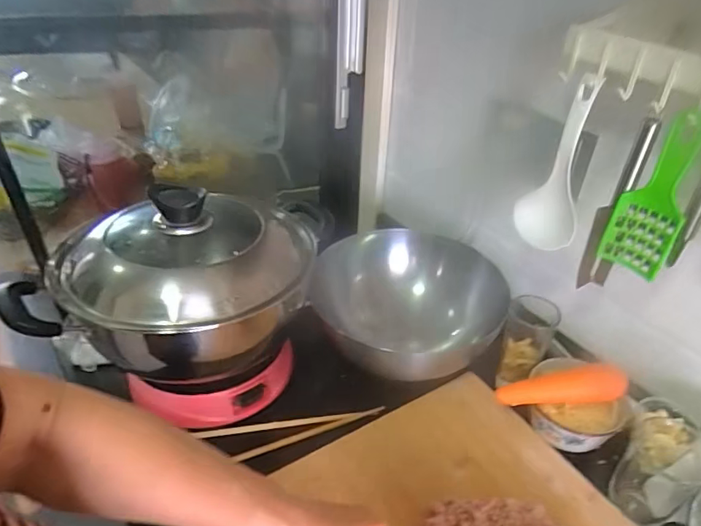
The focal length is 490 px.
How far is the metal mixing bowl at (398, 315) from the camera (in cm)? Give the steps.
Opposite edges: (309, 302), (510, 302)
True span ≈ 28.2 cm
Apparent span = 510 − 309 = 201 px
Distance = focal length × true span ÷ apparent span = 490 × 28.2 ÷ 201 = 68.7 cm
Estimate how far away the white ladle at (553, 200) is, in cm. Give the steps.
Opposite edges: (586, 73), (551, 252)
True span ≈ 19.7 cm
Apparent span = √((586 − 551)² + (252 − 73)²) = 182 px
Distance = focal length × true span ÷ apparent span = 490 × 19.7 ÷ 182 = 53.0 cm
